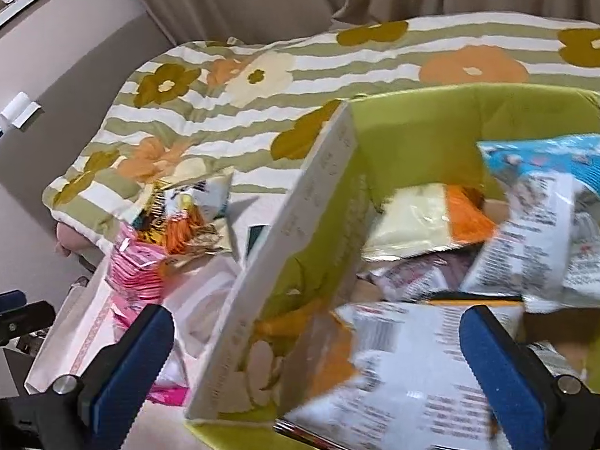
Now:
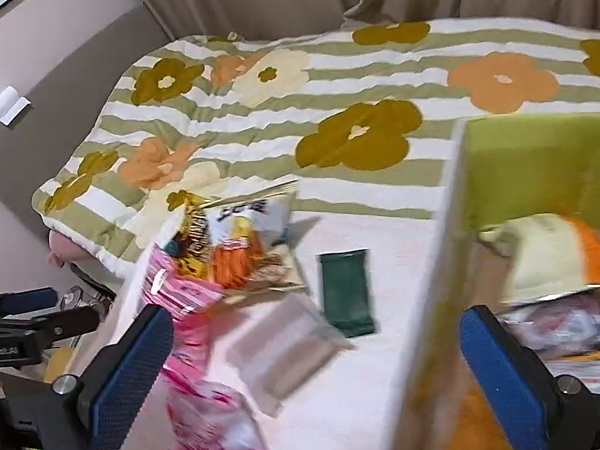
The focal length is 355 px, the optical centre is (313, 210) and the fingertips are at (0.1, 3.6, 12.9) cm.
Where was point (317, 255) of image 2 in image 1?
[249, 227]
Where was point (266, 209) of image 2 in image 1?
[206, 188]
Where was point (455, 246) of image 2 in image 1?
[328, 208]
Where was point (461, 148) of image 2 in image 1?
[337, 125]
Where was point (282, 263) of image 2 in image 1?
[216, 232]
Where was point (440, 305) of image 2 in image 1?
[302, 256]
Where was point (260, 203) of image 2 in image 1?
[201, 183]
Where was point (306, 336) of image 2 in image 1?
[220, 287]
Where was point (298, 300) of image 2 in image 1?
[224, 261]
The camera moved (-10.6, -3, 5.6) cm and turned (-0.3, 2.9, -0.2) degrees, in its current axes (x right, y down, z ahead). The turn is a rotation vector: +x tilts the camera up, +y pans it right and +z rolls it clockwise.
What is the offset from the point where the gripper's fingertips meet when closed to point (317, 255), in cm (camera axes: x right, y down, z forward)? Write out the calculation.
Match in image 1: (249, 227)
Lens distortion: small
With the camera's turn undone = (249, 227) rotated by (0.3, -2.9, 0.2) degrees = (230, 225)
Disparity in x = 230 - 317 = -87 px
Pixels from centre = 230 - 313 = -83 px
Depth = (focal length * move right - pixels from centre * move ahead) / disparity = (355 * (-10.6) - (-83) * 5.6) / (-87) = (-3763 - (-464.8)) / (-87) = -3298.2 / (-87) = 37.9 cm
Right of the camera = (x - centre x) * depth / focal length = (317 - 313) * 37.9 / 355 = 0.4 cm
Down from the camera = (y - centre y) * depth / focal length = (255 - 210) * 37.9 / 355 = 4.8 cm
Offset = (right, down, depth) - fingertips = (0.4, 4.8, 37.9) - (0.1, 3.6, 12.9) = (0.3, 1.2, 25.0) cm
Would closing now pinch that exact spot? no
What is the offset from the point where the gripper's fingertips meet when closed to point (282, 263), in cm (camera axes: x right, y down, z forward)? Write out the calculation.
Match in image 1: (216, 232)
Lens distortion: small
With the camera's turn undone = (216, 232) rotated by (0.3, -2.9, 0.2) degrees = (196, 230)
Disparity in x = 196 - 282 = -86 px
Pixels from centre = 196 - 313 = -117 px
Depth = (focal length * move right - pixels from centre * move ahead) / disparity = (355 * (-10.6) - (-117) * 5.6) / (-86) = (-3763 - (-655.2)) / (-86) = -3107.8 / (-86) = 36.1 cm
Right of the camera = (x - centre x) * depth / focal length = (282 - 313) * 36.1 / 355 = -3.2 cm
Down from the camera = (y - centre y) * depth / focal length = (263 - 210) * 36.1 / 355 = 5.4 cm
Offset = (right, down, depth) - fingertips = (-3.2, 5.4, 36.1) - (0.1, 3.6, 12.9) = (-3.3, 1.8, 23.2) cm
Would closing now pinch that exact spot? no
